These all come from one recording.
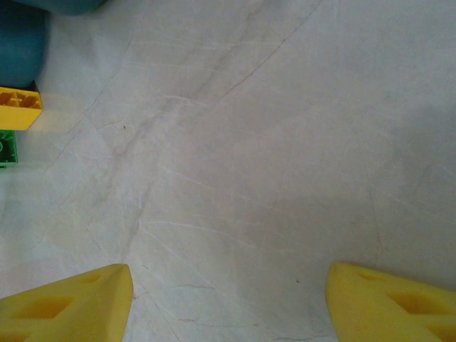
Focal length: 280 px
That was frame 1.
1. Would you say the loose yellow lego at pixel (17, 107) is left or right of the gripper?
Left
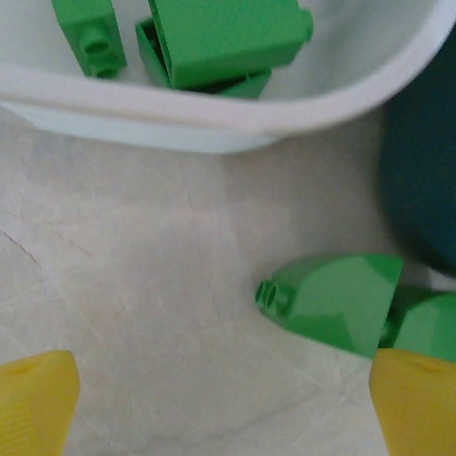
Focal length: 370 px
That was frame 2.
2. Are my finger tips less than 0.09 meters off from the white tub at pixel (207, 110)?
Yes
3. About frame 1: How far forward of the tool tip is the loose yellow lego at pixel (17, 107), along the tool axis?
0.129 meters
